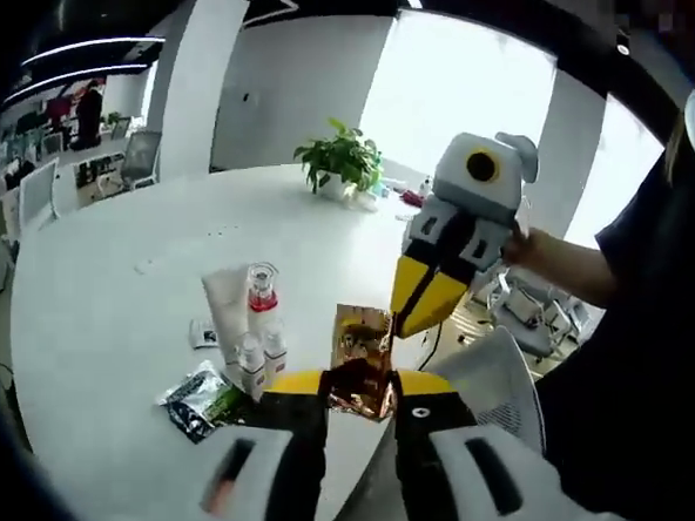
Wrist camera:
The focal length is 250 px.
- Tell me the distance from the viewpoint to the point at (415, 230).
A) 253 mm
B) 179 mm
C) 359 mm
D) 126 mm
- B
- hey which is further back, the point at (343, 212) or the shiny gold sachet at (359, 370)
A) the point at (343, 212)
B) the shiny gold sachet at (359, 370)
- A
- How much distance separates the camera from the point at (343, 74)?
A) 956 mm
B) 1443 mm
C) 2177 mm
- C
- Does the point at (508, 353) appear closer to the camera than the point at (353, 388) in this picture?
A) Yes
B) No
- B
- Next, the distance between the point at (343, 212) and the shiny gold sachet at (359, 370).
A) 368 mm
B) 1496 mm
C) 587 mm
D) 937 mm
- D
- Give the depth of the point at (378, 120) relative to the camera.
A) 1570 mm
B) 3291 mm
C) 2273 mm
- C
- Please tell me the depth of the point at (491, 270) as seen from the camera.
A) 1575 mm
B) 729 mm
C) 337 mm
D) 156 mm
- D
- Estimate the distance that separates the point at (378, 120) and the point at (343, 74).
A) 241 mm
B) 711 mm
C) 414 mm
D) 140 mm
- B
